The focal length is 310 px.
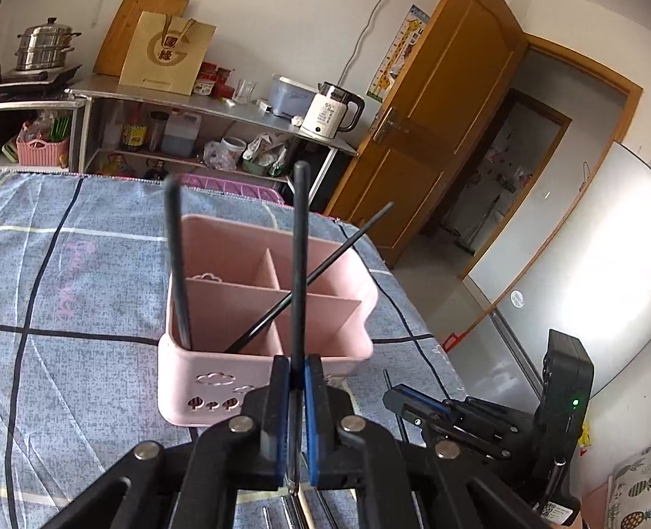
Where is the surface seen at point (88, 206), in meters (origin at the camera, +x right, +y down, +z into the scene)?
(-0.324, -0.088, 0.324)

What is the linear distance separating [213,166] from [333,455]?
1462 millimetres

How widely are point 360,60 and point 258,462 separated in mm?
1789

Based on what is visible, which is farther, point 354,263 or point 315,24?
point 315,24

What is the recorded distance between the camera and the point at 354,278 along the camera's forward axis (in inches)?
9.88

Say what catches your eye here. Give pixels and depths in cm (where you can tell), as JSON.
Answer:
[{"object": "black chopstick", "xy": [298, 266]}, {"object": "pink basket", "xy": [220, 385], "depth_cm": 18.2}]

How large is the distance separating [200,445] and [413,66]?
4.658ft

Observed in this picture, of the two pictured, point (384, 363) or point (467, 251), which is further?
point (467, 251)

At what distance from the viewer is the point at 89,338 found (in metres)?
0.209

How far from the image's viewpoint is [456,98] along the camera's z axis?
130.2cm

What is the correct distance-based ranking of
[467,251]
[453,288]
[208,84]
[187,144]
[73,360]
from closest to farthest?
1. [73,360]
2. [208,84]
3. [187,144]
4. [453,288]
5. [467,251]

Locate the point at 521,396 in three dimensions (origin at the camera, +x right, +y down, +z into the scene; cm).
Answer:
(66.4, 41.6, 79.0)

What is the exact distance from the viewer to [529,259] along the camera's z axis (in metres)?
2.287

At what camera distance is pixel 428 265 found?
270.0 cm

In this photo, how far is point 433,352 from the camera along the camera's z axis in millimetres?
435

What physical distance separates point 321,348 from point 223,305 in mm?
105

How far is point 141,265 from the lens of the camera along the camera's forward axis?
11.99 inches

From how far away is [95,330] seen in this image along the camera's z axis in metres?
0.220
